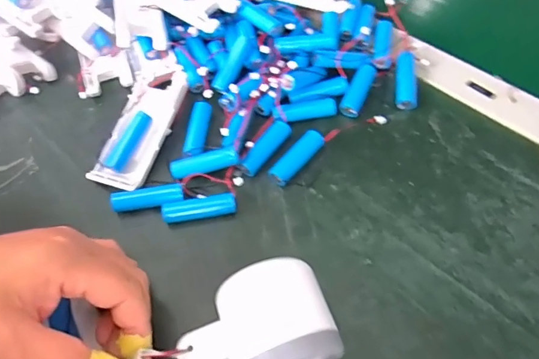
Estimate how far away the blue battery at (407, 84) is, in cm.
37.6
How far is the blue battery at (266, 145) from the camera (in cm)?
34.6
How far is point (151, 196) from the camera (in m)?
0.317
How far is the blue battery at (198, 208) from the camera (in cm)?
31.9
